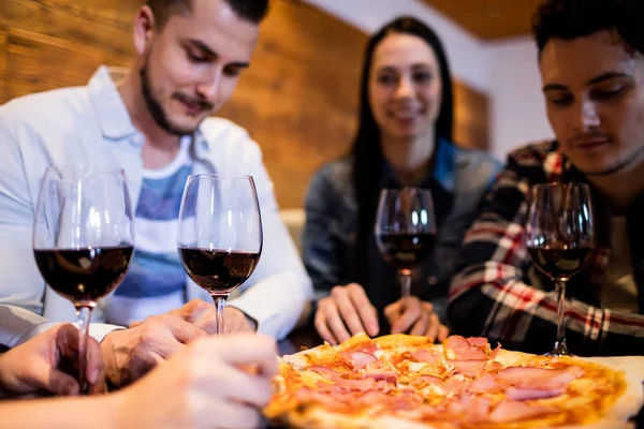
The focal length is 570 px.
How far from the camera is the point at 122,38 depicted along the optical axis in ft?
5.95

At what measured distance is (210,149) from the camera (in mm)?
1688

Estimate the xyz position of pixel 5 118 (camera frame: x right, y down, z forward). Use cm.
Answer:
(-72, -22, 129)

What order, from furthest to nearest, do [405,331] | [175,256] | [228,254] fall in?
1. [175,256]
2. [405,331]
3. [228,254]

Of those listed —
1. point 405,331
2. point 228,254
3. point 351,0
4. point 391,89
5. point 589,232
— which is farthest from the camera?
point 351,0

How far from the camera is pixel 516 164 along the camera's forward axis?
1592mm

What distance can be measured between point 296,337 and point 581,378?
0.65 metres

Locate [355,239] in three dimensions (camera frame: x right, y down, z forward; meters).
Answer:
(0.13, 0.09, 2.12)

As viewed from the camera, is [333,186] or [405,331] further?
[333,186]

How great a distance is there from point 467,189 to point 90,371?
5.36ft

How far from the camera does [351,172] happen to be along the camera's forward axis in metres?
2.26

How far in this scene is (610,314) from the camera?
3.49 ft

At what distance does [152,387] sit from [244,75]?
244cm

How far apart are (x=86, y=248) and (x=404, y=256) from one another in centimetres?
76

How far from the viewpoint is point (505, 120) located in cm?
705

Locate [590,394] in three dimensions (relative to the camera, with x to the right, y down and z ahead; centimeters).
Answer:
(30, 20, 65)

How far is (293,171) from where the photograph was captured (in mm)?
3248

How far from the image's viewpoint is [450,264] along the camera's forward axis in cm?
201

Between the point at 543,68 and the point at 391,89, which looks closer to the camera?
the point at 543,68

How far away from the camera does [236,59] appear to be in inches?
58.9

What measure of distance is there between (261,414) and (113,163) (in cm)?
106

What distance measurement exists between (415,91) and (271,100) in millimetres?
1097

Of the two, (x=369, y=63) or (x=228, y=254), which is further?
(x=369, y=63)
